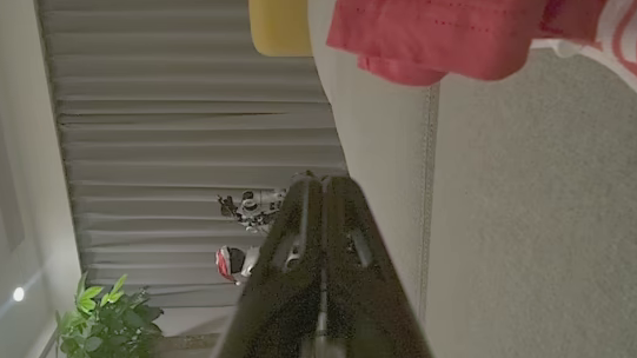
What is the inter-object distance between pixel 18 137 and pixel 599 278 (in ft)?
14.166

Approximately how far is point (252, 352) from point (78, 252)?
4.641 meters

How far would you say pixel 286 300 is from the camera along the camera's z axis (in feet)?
0.250

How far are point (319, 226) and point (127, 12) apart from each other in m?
4.008

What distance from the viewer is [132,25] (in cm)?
377.4

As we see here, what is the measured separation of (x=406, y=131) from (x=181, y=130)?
350.9 cm

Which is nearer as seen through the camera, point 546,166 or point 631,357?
point 631,357

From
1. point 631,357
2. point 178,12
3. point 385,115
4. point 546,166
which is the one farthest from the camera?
point 178,12

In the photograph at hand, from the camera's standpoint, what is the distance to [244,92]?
397.6 cm

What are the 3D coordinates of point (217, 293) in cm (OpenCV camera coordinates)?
(-77.2, 87.2, 446.6)

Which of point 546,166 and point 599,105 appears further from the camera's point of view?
point 546,166

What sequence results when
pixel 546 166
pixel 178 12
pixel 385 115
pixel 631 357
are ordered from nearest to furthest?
pixel 631 357 < pixel 546 166 < pixel 385 115 < pixel 178 12

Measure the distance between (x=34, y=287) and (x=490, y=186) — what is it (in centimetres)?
460.4

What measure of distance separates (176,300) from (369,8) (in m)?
4.558

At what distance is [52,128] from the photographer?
12.918ft

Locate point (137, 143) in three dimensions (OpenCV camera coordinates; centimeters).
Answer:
(-127.0, -25.3, 405.5)

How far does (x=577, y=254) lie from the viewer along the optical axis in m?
0.225

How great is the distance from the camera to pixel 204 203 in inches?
166.72

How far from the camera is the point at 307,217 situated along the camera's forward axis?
0.092 metres

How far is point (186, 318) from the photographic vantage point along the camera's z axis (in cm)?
429.0

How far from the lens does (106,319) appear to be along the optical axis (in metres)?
3.669

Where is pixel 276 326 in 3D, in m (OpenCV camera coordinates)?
(-0.005, 0.018, 0.073)
